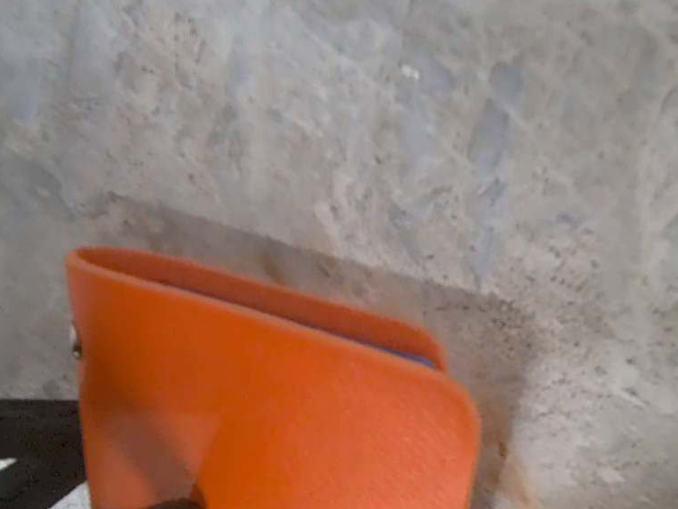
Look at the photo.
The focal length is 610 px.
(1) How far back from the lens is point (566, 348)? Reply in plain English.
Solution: The depth of point (566, 348) is 91 millimetres.
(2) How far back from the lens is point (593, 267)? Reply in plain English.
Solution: The depth of point (593, 267) is 87 millimetres.
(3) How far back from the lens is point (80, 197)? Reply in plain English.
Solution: The depth of point (80, 197) is 130 millimetres.
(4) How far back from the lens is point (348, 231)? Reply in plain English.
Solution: The depth of point (348, 231) is 105 millimetres.
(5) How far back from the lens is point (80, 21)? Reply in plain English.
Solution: The depth of point (80, 21) is 121 millimetres.
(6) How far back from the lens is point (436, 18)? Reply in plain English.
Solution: The depth of point (436, 18) is 93 millimetres.
